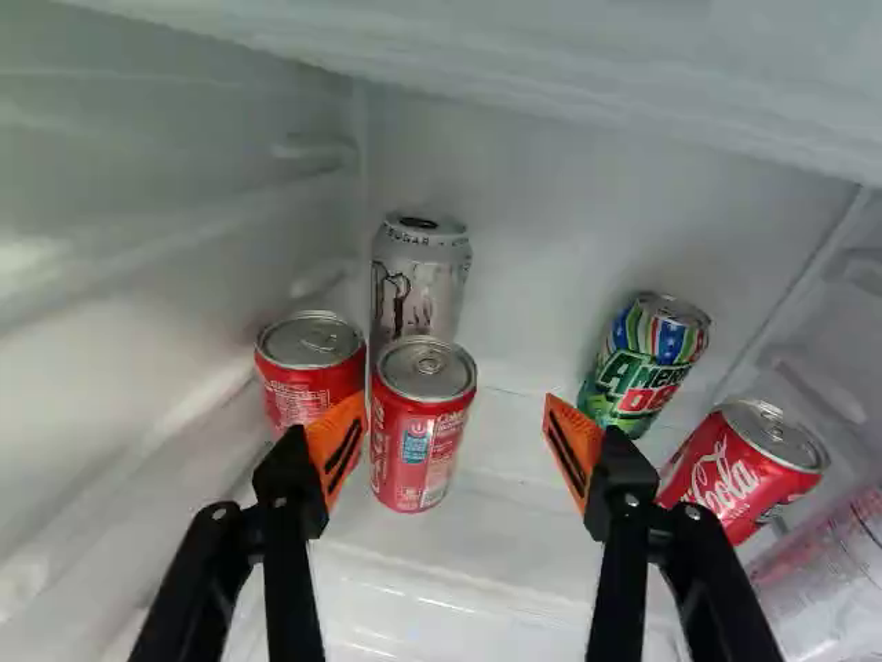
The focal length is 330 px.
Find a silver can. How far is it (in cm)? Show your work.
Position in the image: (416, 294)
Edge pixels: (371, 280), (466, 280)
Span in the image = 466 - 371 = 95 px
Physical span ≈ 6.2 cm
Depth = focal length × physical span / span in the image = 330 × 6.2 / 95 = 21.5 cm
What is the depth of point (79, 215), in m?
0.095
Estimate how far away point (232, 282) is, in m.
0.164
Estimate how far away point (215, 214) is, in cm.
14.4
